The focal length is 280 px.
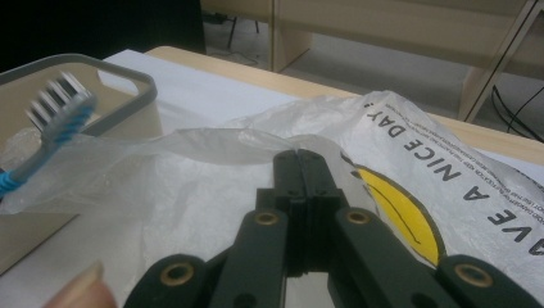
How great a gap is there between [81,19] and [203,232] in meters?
1.107

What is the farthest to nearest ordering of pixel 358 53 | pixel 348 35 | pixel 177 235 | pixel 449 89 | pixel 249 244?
pixel 358 53
pixel 449 89
pixel 348 35
pixel 177 235
pixel 249 244

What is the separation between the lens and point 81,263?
0.257 m

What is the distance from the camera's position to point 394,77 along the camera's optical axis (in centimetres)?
199.8

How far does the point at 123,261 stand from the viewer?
26.0 cm

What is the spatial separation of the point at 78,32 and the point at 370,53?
202.1cm

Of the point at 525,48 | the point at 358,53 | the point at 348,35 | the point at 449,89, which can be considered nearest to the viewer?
the point at 525,48

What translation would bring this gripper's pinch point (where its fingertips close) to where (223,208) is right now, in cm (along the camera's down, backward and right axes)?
(5.2, -18.6, -6.0)

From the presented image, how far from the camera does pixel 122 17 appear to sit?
3.673 feet

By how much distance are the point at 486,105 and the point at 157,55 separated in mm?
1873

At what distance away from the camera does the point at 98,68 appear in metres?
0.387

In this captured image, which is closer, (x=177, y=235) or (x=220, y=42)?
(x=177, y=235)

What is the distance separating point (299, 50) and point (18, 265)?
2.160 m

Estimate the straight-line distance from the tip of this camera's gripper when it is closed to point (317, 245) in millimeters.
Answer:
38

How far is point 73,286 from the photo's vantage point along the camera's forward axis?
0.241m

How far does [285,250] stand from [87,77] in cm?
45.7

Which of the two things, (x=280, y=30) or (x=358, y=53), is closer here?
(x=280, y=30)

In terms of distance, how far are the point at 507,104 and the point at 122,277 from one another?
82.49 inches

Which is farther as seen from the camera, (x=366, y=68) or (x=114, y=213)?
(x=366, y=68)

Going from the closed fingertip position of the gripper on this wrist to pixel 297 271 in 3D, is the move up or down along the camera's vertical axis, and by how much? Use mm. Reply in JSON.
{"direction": "down", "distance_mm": 28}

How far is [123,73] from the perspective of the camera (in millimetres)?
361

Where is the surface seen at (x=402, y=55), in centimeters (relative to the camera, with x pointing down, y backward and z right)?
(-80.4, -227.2, 107.0)

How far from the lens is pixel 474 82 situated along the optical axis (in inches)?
61.11

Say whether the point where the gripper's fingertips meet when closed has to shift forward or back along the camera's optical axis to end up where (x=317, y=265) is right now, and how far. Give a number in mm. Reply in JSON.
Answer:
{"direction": "back", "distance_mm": 31}

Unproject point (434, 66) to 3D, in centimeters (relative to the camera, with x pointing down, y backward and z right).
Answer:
(-68.0, -214.3, 125.9)

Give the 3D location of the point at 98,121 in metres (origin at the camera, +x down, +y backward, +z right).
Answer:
(-0.032, -0.272, -0.170)

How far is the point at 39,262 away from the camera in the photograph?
0.842 ft
